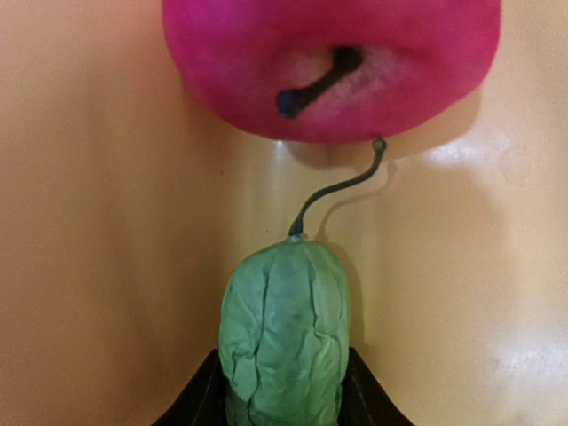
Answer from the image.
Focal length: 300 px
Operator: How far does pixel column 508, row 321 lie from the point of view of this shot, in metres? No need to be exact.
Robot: 0.07
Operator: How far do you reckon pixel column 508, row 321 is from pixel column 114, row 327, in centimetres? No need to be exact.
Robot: 12
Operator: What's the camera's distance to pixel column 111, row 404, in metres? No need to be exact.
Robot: 0.07
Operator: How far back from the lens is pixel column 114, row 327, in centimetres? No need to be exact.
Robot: 7
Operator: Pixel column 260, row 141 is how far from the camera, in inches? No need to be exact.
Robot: 4
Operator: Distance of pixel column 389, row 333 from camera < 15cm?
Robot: Yes
